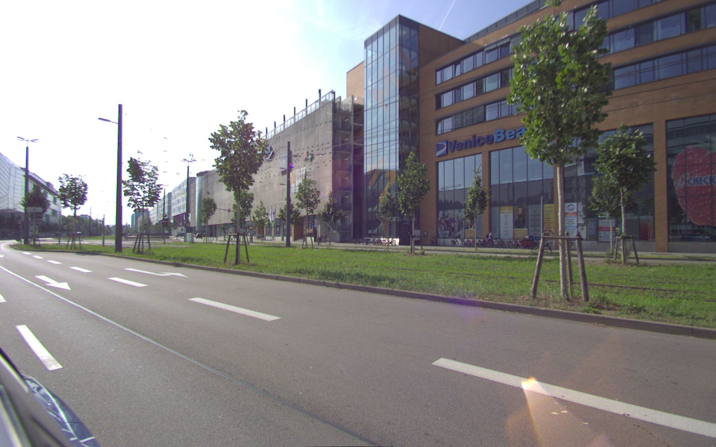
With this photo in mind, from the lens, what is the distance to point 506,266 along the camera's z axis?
56.2 feet

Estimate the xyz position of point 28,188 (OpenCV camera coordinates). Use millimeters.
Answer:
(-38630, -4056, 43161)

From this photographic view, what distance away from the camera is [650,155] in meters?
15.7

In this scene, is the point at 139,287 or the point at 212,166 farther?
the point at 212,166

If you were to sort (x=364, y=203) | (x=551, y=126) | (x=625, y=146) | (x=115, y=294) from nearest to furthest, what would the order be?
(x=551, y=126), (x=115, y=294), (x=625, y=146), (x=364, y=203)

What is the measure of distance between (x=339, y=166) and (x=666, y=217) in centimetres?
4173

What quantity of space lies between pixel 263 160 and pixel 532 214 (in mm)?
31178

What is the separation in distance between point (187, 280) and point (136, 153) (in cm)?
1519

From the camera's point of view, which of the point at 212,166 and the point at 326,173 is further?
the point at 326,173

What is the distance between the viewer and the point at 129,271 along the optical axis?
14336 mm

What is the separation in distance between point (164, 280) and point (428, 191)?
1737cm

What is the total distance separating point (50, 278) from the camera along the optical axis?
12.4 m

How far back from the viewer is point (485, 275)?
1334 centimetres

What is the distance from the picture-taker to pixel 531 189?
38066 millimetres

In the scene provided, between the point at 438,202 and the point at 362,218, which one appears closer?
the point at 438,202

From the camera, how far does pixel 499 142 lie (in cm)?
4027

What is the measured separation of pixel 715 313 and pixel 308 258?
19530 millimetres

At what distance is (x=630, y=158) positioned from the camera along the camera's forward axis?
52.8 ft

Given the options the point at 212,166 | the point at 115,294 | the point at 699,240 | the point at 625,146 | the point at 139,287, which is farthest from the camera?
the point at 699,240

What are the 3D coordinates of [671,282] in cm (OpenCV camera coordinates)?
(935, 172, 1127)

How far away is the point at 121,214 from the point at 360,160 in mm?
41785

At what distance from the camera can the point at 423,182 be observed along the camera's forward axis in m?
23.8

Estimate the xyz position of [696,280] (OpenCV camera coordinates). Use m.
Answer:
(10.65, 1.76, 11.86)
